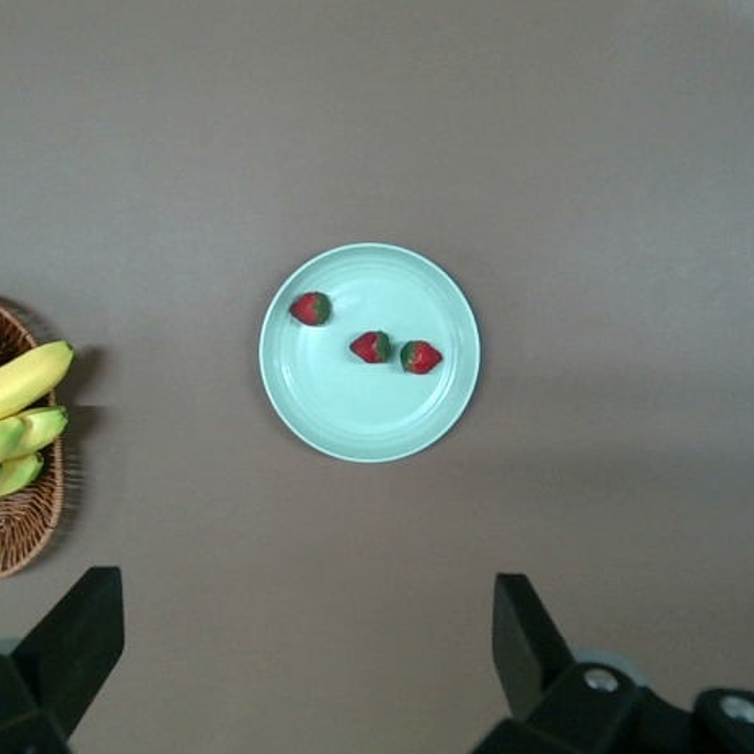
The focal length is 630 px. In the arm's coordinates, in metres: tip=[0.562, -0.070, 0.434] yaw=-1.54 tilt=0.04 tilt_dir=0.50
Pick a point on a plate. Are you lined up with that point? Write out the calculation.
Plate: pixel (367, 412)
Going straight down, the gripper lands at: (346, 411)
Error right in the picture ~ 0.019 m
Error up in the picture ~ -0.001 m
Picture right, in the arm's axes = (cos(yaw), sin(yaw)) = (cos(-1.54), sin(-1.54)) = (0.031, -1.000)
Picture up, in the arm's axes = (-sin(yaw), cos(yaw)) = (1.000, 0.031)
Move = error right * picture right + error up * picture up = 0.019 * (0.031, -1.000) + (-0.001) * (1.000, 0.031) = (0.000, -0.019) m
New position = tip + move = (0.562, -0.070) + (0.000, -0.019) = (0.562, -0.089) m
Distance to move = sqrt(0.000**2 + (-0.019)**2) = 0.019 m
Lined up (within 0.02 m)? 0.019 < 0.02, so yes
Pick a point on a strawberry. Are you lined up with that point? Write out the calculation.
Strawberry: pixel (370, 346)
Going straight down, the gripper lands at: (346, 411)
Error right in the picture ~ 0.023 m
Error up in the picture ~ 0.062 m
Picture right, in the arm's axes = (cos(yaw), sin(yaw)) = (cos(-1.54), sin(-1.54)) = (0.031, -1.000)
Picture up, in the arm's axes = (-sin(yaw), cos(yaw)) = (1.000, 0.031)
Move = error right * picture right + error up * picture up = 0.023 * (0.031, -1.000) + 0.062 * (1.000, 0.031) = (0.063, -0.021) m
New position = tip + move = (0.562, -0.070) + (0.063, -0.021) = (0.625, -0.091) m
Distance to move = sqrt(0.063**2 + (-0.021)**2) = 0.066 m
Lined up (within 0.02 m)? 0.066 >= 0.02, so no
